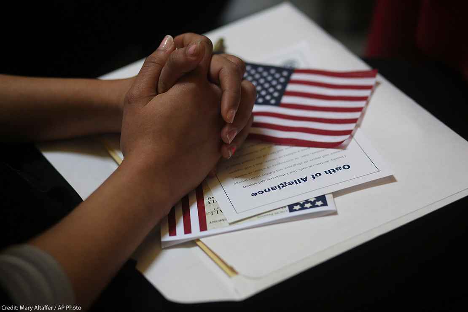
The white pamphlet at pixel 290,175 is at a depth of 45.0 centimetres.
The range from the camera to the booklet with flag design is 42.9 centimetres.
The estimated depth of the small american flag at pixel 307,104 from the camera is 51.3 centimetres.
